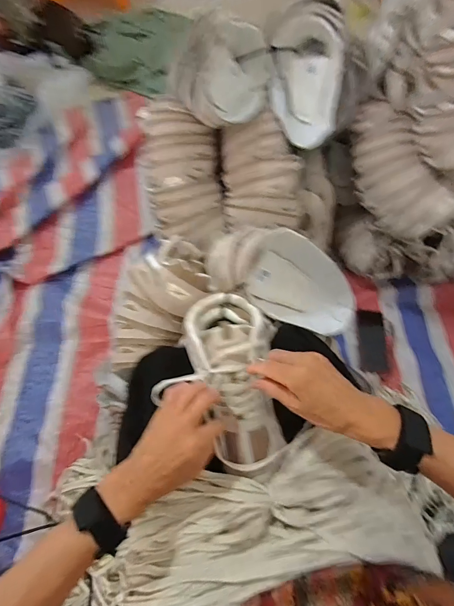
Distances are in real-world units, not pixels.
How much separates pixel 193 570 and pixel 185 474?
3.90 inches

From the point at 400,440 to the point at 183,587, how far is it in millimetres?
262

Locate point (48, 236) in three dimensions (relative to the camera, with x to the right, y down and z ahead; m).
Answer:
(-0.504, -0.189, 0.896)

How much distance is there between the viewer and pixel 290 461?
0.38 m

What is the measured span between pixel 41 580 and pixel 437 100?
0.85 meters

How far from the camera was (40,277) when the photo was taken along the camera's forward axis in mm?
817

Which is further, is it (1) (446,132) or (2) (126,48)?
(2) (126,48)

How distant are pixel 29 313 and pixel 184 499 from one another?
24.57 inches

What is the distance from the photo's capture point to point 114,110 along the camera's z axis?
1.10 meters

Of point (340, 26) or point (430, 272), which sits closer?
point (340, 26)

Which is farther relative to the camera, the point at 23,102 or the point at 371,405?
the point at 23,102

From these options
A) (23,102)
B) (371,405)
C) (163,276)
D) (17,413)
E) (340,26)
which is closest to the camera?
(371,405)

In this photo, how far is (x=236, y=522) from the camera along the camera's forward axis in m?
0.35

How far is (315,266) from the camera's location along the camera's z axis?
1.861 feet

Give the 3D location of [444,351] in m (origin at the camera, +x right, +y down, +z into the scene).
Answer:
(0.542, 0.121, 0.786)

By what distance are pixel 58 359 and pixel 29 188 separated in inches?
22.09

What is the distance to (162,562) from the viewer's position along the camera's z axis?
0.34 meters

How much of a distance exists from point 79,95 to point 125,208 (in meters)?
0.57

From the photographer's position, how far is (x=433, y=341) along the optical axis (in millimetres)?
800

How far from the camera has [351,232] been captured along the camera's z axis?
2.712 feet

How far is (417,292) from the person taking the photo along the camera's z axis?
33.31 inches

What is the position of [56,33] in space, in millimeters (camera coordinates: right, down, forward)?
(-670, -1059, 1235)

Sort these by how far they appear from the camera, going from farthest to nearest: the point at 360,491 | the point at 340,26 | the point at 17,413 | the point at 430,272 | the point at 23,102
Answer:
the point at 23,102, the point at 430,272, the point at 17,413, the point at 340,26, the point at 360,491
